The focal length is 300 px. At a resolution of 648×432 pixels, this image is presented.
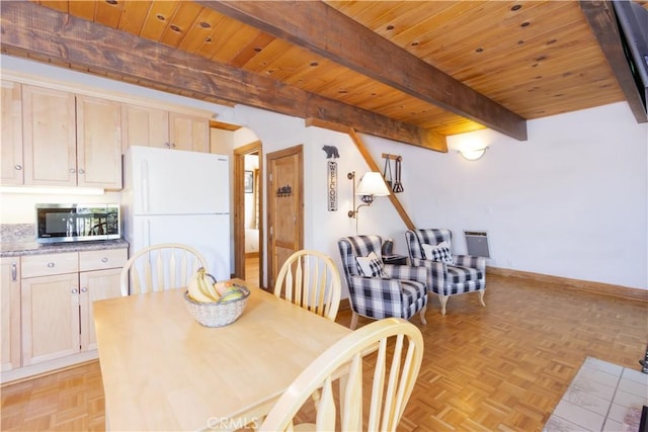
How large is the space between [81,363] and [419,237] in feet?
11.8

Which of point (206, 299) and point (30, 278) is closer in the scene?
point (206, 299)

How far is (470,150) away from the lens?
4.79 m

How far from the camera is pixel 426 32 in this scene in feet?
6.36

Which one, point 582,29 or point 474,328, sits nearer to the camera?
point 582,29

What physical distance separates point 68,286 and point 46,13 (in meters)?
1.74

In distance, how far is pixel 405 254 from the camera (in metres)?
4.67

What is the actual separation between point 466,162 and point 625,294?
2622 millimetres

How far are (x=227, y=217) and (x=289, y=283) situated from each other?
1.41 metres

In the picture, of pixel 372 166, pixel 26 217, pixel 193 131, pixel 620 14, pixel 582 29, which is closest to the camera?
pixel 620 14

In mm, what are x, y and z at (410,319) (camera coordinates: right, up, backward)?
(896, -1068, -3078)

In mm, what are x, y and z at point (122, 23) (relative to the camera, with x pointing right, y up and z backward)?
(-1190, 1133, -1753)

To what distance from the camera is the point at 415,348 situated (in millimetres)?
729

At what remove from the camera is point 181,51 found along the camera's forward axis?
204 centimetres

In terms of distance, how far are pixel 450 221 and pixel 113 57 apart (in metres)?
4.91

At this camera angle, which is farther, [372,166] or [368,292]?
[372,166]

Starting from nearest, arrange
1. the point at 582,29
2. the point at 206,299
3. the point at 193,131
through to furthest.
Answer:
the point at 206,299 < the point at 582,29 < the point at 193,131

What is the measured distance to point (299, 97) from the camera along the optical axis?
278 centimetres

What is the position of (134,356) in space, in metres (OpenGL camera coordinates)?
(-0.60, -0.45, -0.94)

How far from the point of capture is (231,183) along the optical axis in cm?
466

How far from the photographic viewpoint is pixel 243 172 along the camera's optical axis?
4828 mm

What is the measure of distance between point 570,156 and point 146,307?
16.5 feet

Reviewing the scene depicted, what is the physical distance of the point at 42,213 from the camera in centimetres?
227
